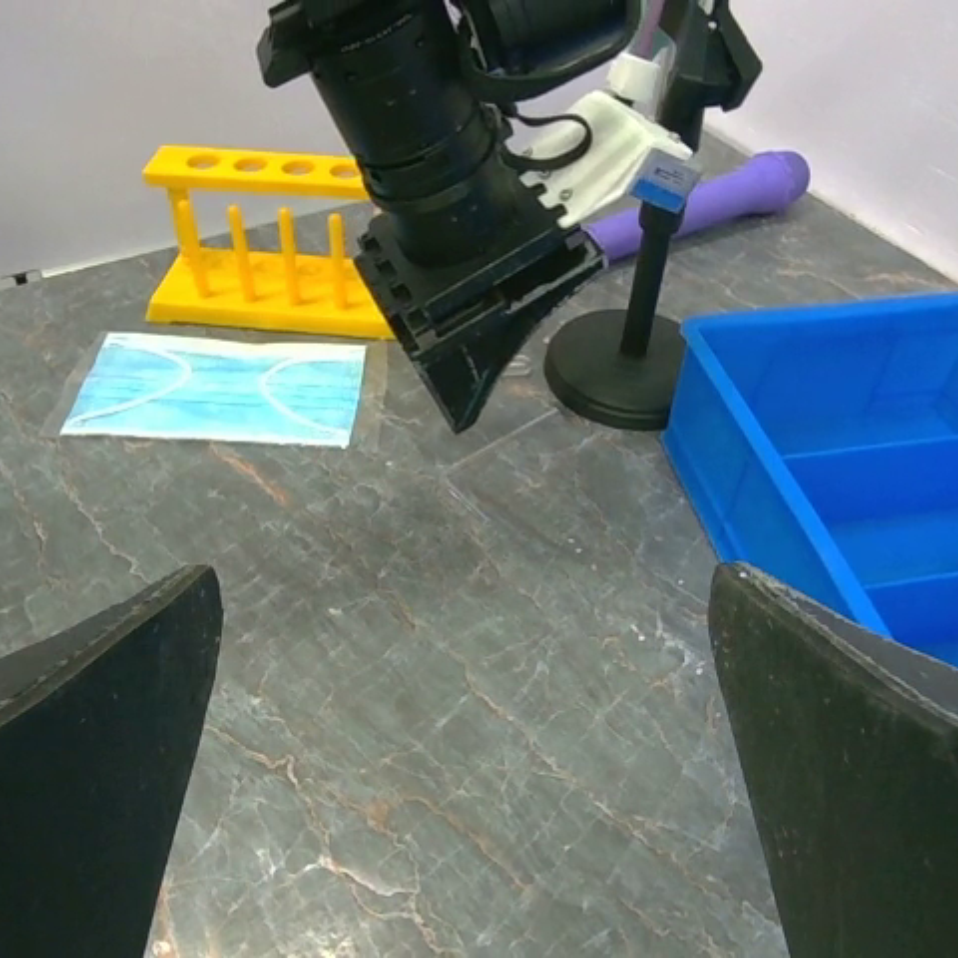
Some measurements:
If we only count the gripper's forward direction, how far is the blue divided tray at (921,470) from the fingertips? 0.208 m
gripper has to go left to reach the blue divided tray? no
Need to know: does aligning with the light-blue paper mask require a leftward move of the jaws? yes
